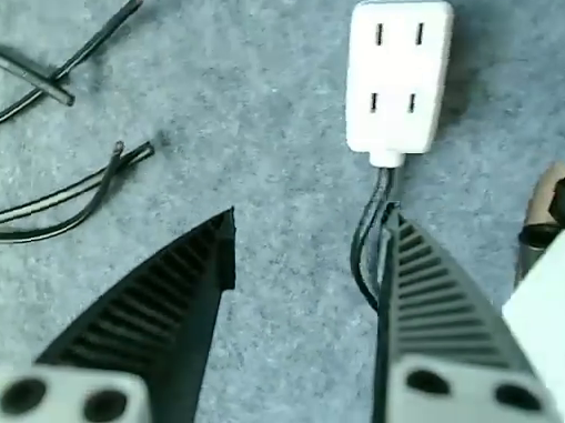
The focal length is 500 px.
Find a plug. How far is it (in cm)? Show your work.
Pixel: (401, 37)
Edges: (392, 166), (403, 0)
Apparent span = sqrt((403 - 392)^2 + (166 - 0)^2) = 166 px
True span ≈ 5.4 cm
Depth = focal length * true span / apparent span = 500 * 5.4 / 166 = 16.3 cm
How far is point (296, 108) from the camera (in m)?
0.187
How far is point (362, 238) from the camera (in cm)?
20.0
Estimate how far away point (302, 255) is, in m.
0.209
